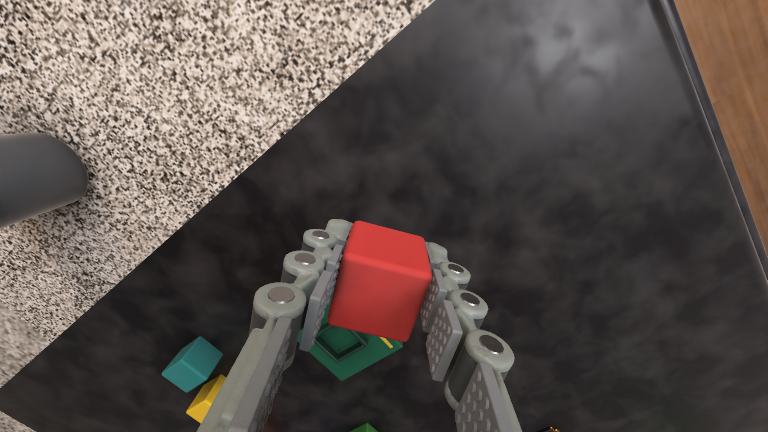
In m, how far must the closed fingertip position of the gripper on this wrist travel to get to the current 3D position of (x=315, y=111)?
0.185

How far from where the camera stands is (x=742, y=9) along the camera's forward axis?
927mm

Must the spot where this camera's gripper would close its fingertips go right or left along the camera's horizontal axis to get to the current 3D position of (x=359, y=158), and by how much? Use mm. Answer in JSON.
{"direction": "left", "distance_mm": 23}

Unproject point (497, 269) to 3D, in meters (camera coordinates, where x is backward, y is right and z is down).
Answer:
(-0.328, 0.125, 0.059)

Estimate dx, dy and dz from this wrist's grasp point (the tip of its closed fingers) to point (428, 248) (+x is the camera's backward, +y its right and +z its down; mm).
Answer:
(-8, 24, -8)

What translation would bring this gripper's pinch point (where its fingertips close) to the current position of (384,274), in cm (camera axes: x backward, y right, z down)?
(2.2, 0.1, 0.0)

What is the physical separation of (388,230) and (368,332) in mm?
51

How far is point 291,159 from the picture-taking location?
29.0 centimetres

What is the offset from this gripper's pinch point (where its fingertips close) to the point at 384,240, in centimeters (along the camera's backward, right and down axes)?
(0.3, 0.1, -1.3)

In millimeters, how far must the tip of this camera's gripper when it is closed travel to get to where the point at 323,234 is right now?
34

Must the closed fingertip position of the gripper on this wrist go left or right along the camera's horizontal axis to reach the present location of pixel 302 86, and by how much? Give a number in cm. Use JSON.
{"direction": "left", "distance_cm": 7.2}

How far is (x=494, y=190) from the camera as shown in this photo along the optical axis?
0.295 meters

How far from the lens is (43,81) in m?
0.270

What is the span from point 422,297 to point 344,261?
38 mm

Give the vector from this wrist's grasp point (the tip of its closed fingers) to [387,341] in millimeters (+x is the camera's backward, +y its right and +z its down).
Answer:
(-208, 5, 125)

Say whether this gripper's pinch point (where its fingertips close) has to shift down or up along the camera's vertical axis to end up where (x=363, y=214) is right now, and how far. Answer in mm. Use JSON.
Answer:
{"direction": "up", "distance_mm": 27}

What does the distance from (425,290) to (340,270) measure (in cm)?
3.8

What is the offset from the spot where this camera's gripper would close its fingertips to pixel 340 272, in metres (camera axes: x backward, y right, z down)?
(0.020, -0.018, -0.001)

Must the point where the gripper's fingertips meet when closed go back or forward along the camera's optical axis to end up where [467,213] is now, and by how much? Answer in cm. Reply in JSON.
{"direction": "forward", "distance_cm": 15.7}

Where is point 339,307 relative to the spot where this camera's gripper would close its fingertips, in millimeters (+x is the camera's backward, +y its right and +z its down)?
(14, -19, 16)
